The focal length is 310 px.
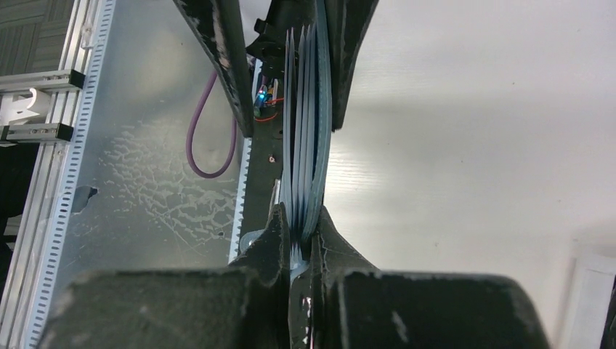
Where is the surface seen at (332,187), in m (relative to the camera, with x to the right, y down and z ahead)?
(0.035, 0.016, 0.424)

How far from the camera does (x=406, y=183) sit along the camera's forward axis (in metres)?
0.395

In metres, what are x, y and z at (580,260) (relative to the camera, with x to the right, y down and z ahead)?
(0.269, 0.083, 0.305)

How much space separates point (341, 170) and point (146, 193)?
12.84 inches

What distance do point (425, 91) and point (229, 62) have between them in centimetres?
35.2

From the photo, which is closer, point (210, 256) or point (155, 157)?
point (210, 256)

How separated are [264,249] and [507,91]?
0.402 meters

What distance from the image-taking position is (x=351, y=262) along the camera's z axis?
0.081m

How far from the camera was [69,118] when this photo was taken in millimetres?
609

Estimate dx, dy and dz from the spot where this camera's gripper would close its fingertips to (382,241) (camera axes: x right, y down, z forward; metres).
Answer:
(0.096, 0.066, 0.242)

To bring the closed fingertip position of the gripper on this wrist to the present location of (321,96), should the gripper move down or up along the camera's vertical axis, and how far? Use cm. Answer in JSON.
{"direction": "up", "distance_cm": 4.6}

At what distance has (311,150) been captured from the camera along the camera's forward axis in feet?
0.359

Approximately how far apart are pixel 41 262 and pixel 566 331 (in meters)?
0.773

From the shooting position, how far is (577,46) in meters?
0.362

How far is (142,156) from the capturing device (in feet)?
1.749

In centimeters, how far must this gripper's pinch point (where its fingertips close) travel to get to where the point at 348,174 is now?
27.7

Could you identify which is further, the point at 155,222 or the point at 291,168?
the point at 155,222

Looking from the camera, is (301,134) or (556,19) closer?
(301,134)

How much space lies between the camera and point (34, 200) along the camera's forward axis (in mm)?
595

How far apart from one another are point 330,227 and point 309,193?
0.018 m

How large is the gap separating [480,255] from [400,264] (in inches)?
3.51

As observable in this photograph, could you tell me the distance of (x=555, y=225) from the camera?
13.33 inches

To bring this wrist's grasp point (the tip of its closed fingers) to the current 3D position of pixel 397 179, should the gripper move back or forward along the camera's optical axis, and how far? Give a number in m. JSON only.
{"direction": "forward", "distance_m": 0.249}

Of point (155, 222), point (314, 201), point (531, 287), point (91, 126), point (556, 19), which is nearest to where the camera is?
point (314, 201)

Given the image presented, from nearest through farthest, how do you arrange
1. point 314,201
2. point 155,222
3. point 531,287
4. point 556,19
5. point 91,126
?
point 314,201
point 531,287
point 556,19
point 155,222
point 91,126

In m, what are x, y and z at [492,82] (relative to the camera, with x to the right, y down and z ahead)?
(0.229, -0.115, 0.384)

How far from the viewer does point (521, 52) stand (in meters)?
0.380
